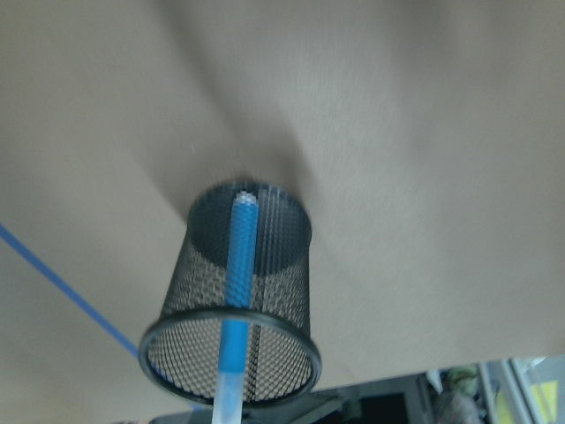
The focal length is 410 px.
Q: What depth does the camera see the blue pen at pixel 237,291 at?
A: 202 millimeters
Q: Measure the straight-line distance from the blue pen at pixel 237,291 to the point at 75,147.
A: 134 millimeters
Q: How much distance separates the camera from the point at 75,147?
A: 243 millimeters
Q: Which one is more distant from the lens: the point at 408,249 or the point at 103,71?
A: the point at 408,249
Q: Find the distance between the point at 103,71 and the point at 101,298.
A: 195 millimeters
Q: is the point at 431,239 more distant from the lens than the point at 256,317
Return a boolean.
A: true
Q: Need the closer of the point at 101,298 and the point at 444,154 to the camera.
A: the point at 444,154
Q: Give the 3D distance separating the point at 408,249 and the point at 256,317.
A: 143 millimeters
